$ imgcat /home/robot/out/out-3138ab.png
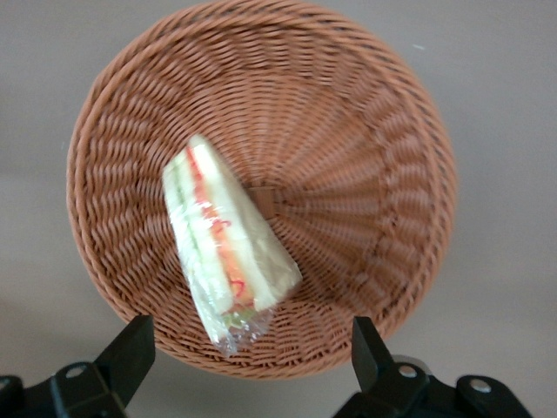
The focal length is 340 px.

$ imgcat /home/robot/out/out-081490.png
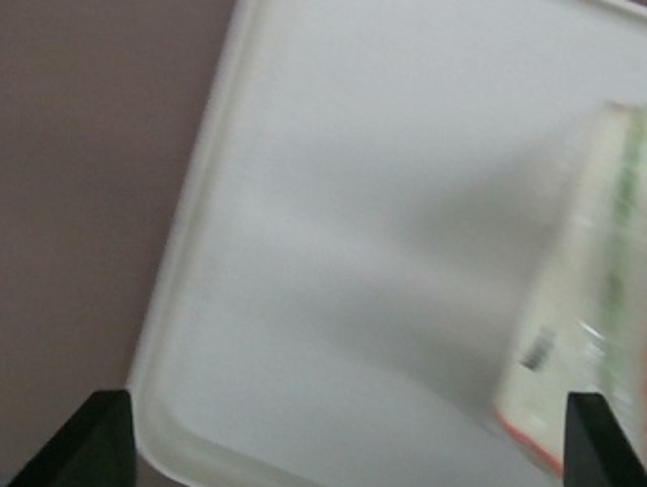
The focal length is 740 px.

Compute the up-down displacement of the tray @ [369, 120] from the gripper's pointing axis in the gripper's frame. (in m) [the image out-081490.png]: up by 0.048
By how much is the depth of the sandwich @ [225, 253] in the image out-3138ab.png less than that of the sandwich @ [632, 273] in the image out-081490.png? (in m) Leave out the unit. 0.096
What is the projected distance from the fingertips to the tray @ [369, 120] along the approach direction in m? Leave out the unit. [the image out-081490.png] 0.150
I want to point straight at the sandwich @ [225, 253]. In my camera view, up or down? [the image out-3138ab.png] up
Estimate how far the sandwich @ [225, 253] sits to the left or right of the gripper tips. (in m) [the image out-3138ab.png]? left by 0.021
